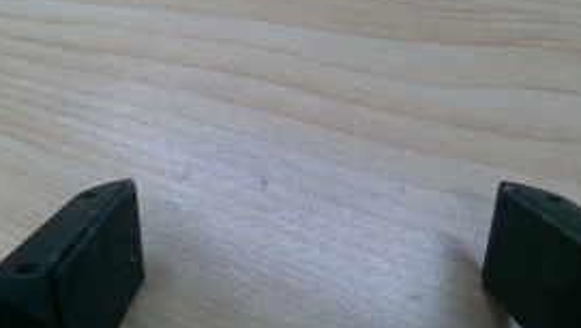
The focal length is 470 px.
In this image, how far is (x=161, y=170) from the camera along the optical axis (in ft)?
0.38

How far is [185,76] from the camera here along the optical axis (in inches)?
5.11

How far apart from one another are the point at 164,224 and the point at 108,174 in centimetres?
2.0

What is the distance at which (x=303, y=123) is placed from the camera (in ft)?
0.40

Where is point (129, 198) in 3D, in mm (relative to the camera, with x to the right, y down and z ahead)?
(-30, 6, 86)

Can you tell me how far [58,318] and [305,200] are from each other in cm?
6.3

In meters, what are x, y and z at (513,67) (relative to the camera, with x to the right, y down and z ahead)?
(0.063, -0.027, 0.134)

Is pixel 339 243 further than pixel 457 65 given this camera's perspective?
No

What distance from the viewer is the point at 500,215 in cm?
8.4

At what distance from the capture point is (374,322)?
0.319 ft

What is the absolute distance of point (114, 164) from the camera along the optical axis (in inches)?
4.52

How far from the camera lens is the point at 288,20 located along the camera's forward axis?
0.14 m

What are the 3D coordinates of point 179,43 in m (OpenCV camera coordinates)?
(-0.032, -0.035, 0.136)

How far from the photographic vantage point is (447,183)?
115 millimetres

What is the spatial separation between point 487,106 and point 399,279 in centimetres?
5.6

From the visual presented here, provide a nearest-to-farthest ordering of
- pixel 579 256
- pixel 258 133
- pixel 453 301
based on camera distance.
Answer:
pixel 579 256 → pixel 453 301 → pixel 258 133

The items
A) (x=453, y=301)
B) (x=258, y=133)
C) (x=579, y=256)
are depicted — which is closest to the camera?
(x=579, y=256)

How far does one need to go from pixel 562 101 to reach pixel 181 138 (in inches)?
4.02

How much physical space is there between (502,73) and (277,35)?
0.06 m

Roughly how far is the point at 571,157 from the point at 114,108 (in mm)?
118

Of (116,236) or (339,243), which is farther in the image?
(339,243)

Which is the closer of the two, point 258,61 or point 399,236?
point 399,236

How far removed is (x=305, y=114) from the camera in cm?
12.4
